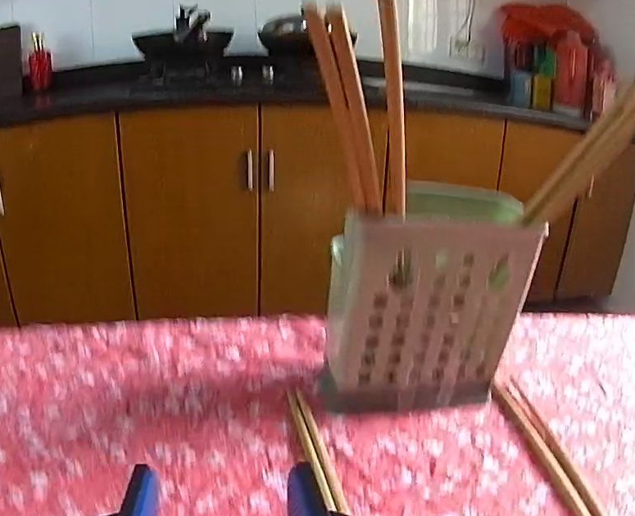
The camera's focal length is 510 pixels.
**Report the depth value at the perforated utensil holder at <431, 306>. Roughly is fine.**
Around 0.3 m.

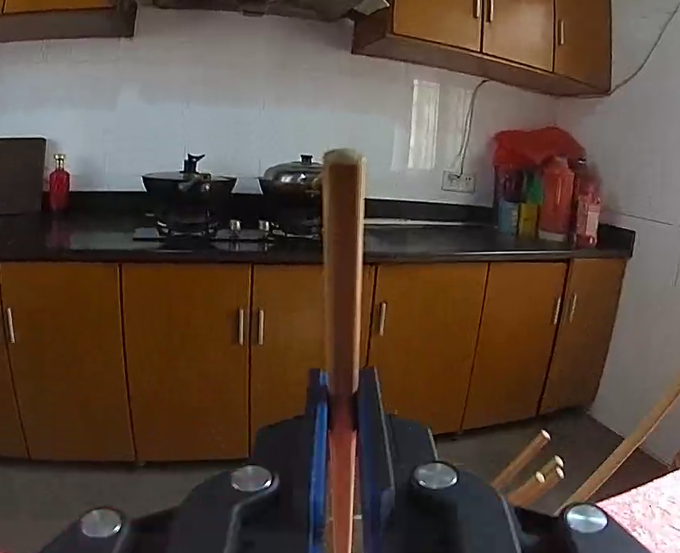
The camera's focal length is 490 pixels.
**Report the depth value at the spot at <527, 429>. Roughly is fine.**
Around 1.8 m.

